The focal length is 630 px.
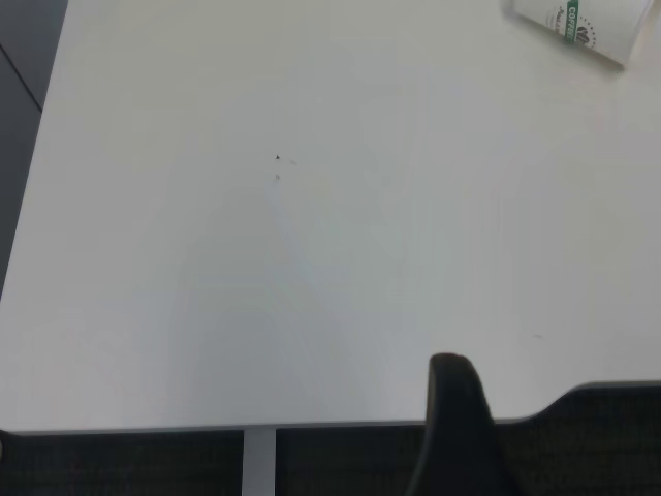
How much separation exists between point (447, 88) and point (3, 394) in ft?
1.50

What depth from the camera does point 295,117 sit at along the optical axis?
0.59 m

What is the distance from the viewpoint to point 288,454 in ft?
4.13

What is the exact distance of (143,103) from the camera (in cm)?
59.7

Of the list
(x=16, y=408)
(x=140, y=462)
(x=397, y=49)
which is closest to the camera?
(x=16, y=408)

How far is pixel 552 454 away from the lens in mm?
1250

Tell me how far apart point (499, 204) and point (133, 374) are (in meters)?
0.33

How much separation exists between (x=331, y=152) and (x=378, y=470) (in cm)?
84.7

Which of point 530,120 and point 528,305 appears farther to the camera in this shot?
point 530,120

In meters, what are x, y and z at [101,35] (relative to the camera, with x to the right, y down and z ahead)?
(-0.235, -0.219, 0.637)

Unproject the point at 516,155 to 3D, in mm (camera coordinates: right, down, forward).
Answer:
(160, -90, 568)

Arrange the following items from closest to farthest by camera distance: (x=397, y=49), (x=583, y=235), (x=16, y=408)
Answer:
(x=16, y=408)
(x=583, y=235)
(x=397, y=49)

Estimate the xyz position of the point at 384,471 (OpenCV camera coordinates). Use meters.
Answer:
(0.092, 0.422, 1.239)

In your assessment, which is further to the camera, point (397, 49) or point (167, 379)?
point (397, 49)

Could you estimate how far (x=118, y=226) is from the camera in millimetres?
539

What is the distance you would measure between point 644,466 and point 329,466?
0.61 meters

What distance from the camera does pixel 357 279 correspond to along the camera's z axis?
515 millimetres

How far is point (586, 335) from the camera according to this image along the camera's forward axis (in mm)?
492

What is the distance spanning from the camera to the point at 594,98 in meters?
0.59

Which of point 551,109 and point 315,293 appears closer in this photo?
point 315,293

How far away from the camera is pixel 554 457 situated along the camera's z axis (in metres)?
1.25

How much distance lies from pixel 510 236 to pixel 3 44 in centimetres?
83.0

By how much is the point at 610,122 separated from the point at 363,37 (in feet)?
0.82
